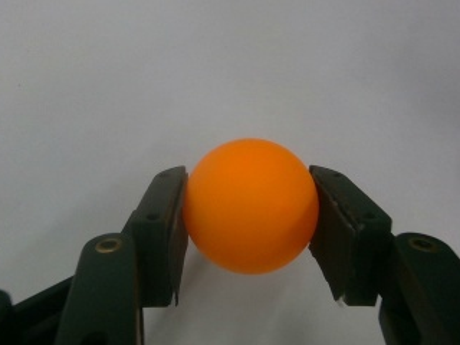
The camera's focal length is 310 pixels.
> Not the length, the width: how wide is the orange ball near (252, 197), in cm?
My estimate is 3.4 cm.
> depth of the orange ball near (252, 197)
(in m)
Depth: 0.068 m.
